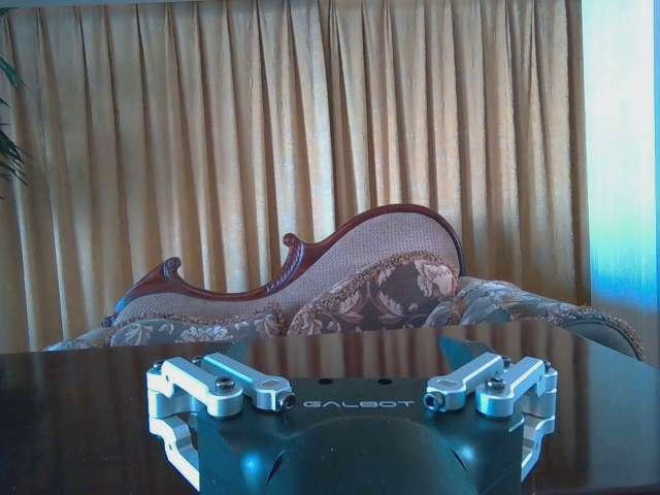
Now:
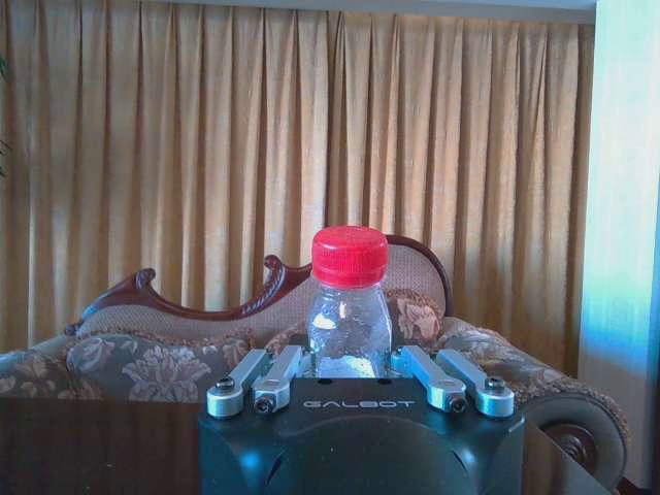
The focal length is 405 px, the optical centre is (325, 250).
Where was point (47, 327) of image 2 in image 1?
[80, 325]
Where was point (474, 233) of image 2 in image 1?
[480, 198]
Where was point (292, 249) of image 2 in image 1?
[306, 228]
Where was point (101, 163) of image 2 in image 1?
[115, 165]
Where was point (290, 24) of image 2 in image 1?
[283, 12]
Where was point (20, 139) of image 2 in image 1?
[35, 149]
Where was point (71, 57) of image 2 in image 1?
[76, 65]
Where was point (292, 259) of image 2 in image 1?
[308, 236]
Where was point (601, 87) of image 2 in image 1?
[591, 41]
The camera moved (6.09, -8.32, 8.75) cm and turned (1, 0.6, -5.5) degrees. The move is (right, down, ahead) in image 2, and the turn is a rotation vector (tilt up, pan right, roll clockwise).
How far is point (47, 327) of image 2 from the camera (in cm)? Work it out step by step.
In image 1: (80, 325)
Lens distortion: small
With the camera's turn undone = (80, 325) rotated by (-1, -0.6, 5.5) degrees = (67, 309)
Shift in x = 67 - 47 = 20 px
Pixels from centre = 67 - 325 = -258 px
Depth = (focal length * move right - pixels from centre * move ahead) / shift = (405 * 6.09 - (-258) * 8.75) / 20 = (2466.45 - (-2257.5)) / 20 = 4723.95 / 20 = 236.2 cm
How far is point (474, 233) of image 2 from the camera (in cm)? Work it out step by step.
In image 1: (480, 198)
Lens distortion: small
With the camera's turn undone = (480, 198) rotated by (-1, -0.6, 5.5) degrees = (479, 220)
Shift in y = 220 - 233 = -13 px
Pixels from centre = 220 - 250 = -30 px
Depth = (focal length * move down - pixels from centre * move ahead) / shift = (405 * (-8.32) - (-30) * 8.75) / (-13) = (-3369.6 - (-262.5)) / (-13) = -3107.1 / (-13) = 239.0 cm
